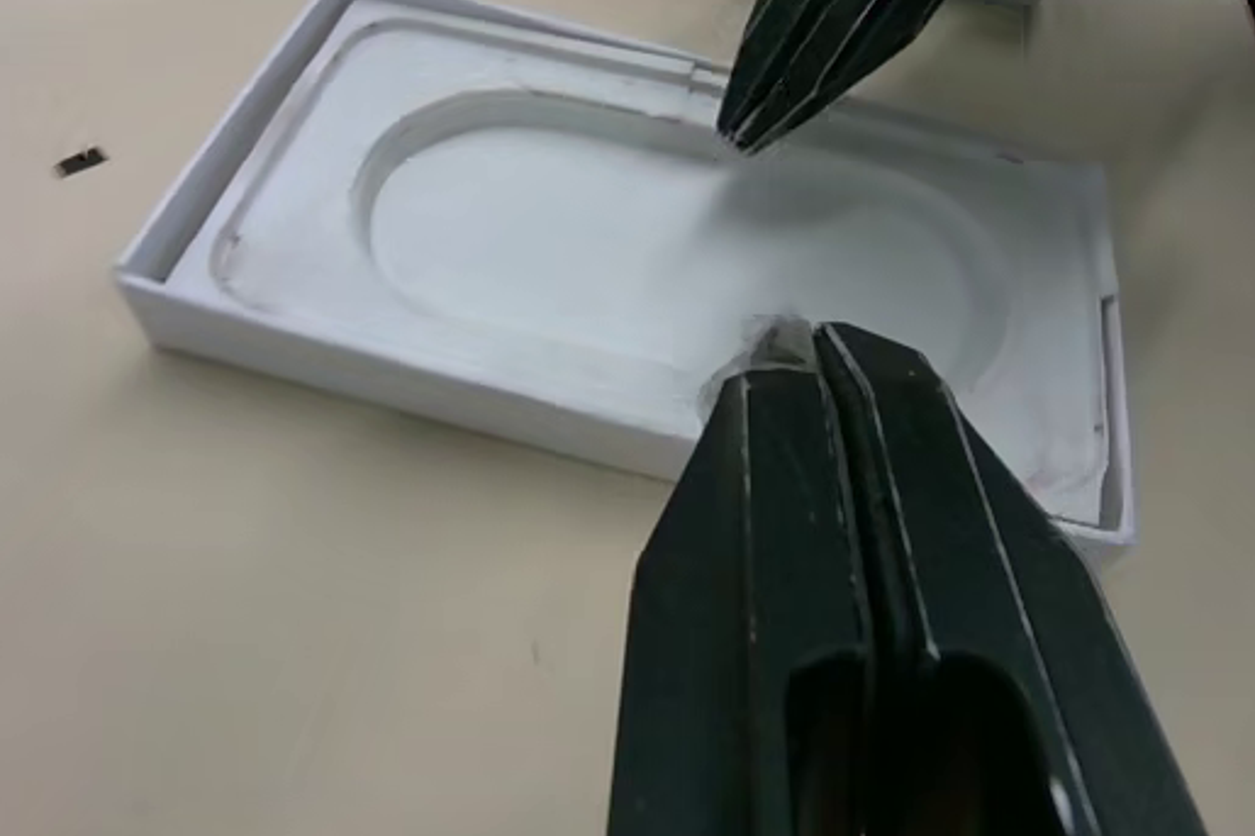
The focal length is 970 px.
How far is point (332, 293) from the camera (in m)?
0.179
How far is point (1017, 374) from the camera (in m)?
0.193
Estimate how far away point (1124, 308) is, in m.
0.226
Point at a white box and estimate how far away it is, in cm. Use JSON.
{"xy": [420, 374], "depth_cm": 17.1}
